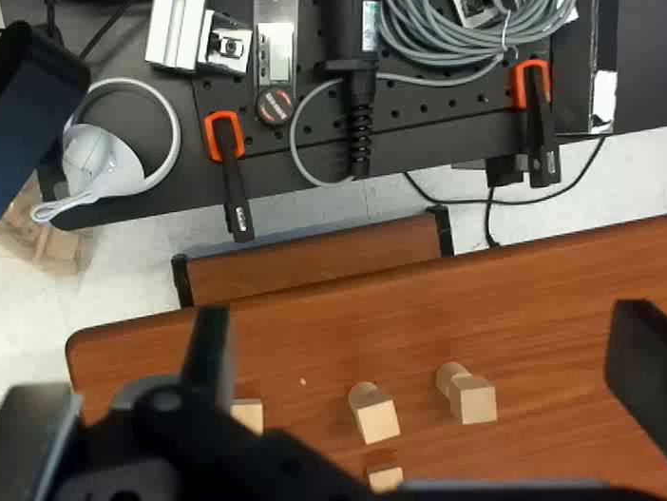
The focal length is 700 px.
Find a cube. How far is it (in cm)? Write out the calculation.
Pixel: (477, 403)
Edges: (471, 375), (473, 423)
Span in pixels = √((473 - 471)² + (423 - 375)²) = 48 px
Real span ≈ 3.9 cm
Distance = focal length × real span / span in pixels = 700 × 3.9 / 48 = 56.9 cm
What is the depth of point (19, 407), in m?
0.109
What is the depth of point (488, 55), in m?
0.579
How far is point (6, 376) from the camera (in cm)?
135.7
